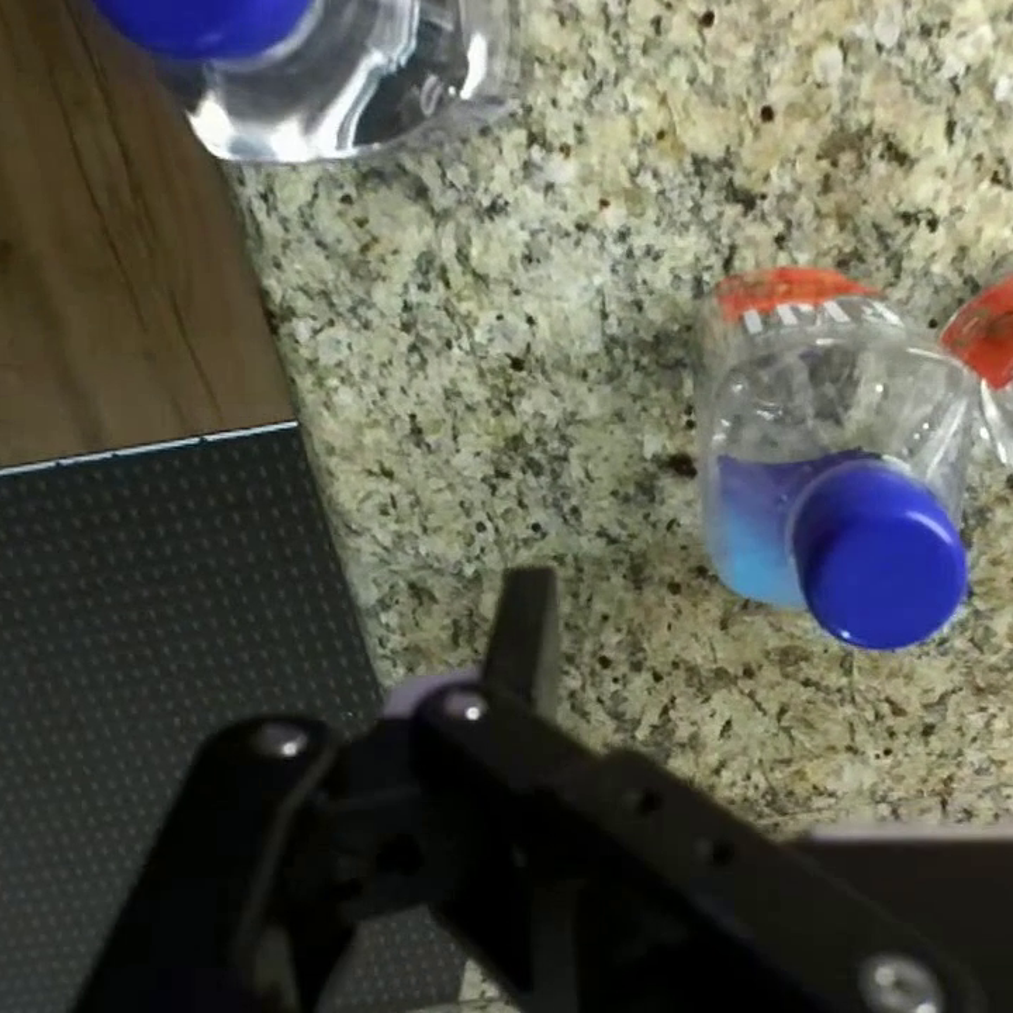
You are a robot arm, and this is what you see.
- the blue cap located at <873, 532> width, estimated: 3 centimetres
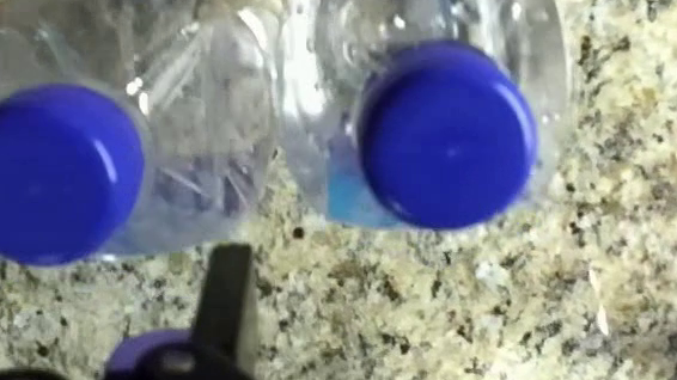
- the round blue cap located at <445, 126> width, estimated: 3 centimetres
